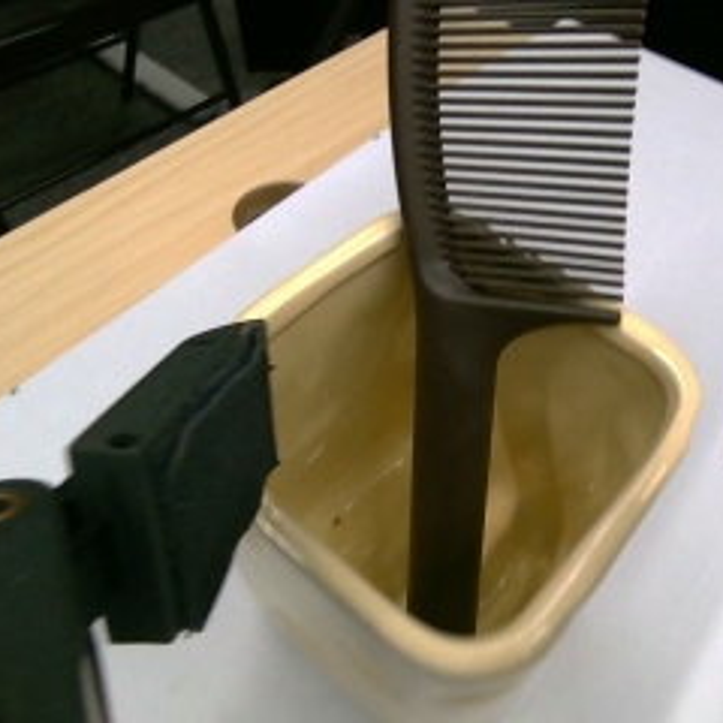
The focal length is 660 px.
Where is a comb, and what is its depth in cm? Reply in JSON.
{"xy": [510, 67], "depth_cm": 10.7}
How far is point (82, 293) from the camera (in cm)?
29.2
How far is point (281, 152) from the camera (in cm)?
36.0
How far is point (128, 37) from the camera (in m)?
1.343
